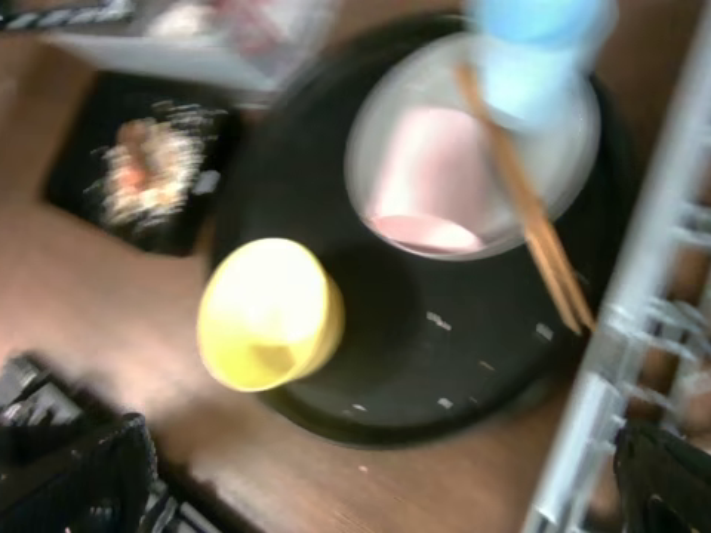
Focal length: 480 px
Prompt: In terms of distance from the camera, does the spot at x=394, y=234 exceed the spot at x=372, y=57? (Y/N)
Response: N

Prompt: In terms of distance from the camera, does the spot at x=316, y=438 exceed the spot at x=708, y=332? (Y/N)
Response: Y

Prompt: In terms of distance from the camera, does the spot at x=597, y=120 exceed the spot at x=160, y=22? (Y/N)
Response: N

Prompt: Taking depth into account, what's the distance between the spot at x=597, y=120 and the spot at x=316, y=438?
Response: Approx. 12.5 in

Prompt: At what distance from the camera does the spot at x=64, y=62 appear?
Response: Approx. 30.6 in

